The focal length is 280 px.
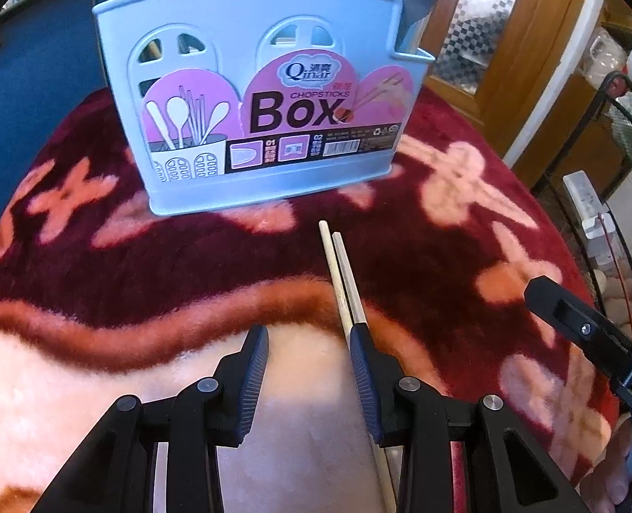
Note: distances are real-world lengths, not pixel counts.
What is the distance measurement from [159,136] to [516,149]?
65.03 inches

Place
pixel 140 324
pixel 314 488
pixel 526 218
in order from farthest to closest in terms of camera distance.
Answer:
pixel 526 218, pixel 140 324, pixel 314 488

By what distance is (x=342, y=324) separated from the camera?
0.133 m

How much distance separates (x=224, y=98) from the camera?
114mm

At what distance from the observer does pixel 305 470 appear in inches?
3.67

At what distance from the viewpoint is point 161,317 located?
0.121m

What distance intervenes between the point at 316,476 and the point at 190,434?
0.068m

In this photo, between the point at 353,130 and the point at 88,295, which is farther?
the point at 353,130

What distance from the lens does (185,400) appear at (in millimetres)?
68

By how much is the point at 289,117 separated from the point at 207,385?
0.433 feet

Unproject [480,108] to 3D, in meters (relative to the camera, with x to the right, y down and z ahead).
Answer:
(0.873, -0.785, 1.150)

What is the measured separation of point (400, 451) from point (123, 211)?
0.218 meters

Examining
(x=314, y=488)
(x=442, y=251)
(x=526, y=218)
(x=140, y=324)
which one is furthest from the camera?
(x=526, y=218)

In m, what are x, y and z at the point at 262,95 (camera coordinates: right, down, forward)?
(-0.026, -0.079, 0.120)

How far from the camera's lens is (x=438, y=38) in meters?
0.972

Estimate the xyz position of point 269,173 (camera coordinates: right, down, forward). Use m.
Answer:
(-0.028, -0.052, 0.168)

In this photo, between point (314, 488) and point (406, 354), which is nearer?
point (314, 488)

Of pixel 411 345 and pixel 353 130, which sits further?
pixel 353 130

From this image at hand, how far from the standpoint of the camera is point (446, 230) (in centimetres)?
18.4

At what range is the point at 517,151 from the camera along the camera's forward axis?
1149 mm

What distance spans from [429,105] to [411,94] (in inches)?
8.93

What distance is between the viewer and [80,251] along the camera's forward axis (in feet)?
0.437

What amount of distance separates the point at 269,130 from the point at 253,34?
0.186 feet
